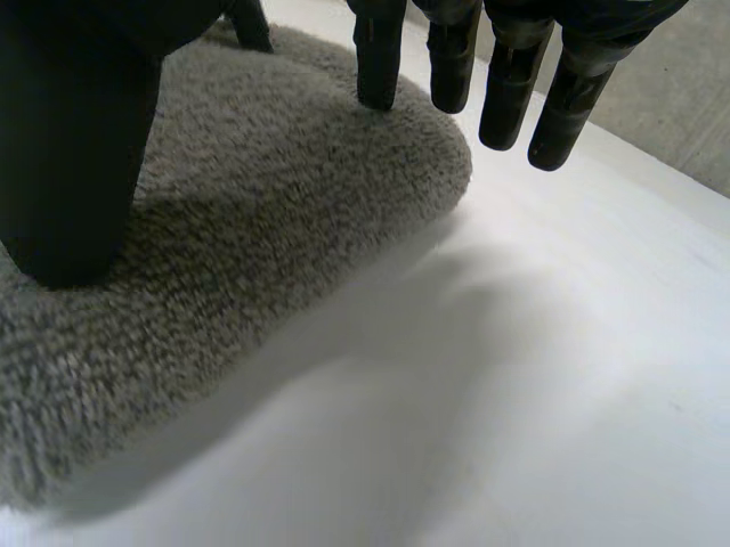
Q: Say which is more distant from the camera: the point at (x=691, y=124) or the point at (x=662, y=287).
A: The point at (x=691, y=124).
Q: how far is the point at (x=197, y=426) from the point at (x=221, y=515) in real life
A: 2.6 cm.
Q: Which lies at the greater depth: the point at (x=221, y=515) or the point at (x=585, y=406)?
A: The point at (x=585, y=406).
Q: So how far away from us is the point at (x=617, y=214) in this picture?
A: 33.8 cm.
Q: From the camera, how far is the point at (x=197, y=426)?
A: 12.8 cm.
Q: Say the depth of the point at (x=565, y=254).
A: 25.9 cm.
